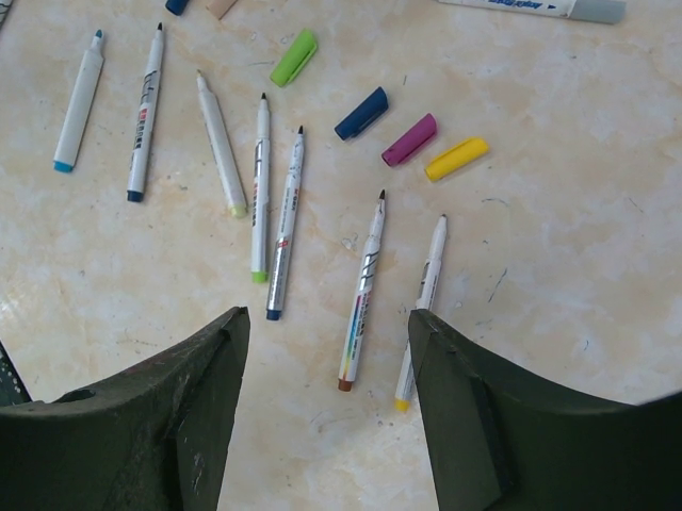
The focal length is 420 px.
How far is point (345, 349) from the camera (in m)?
0.274
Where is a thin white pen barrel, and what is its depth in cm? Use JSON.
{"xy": [91, 64], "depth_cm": 31.1}
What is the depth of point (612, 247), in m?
0.264
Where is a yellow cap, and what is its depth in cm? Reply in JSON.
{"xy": [470, 149], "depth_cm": 26.8}
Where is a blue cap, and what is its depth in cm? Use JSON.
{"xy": [375, 105], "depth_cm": 27.9}
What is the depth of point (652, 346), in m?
0.258
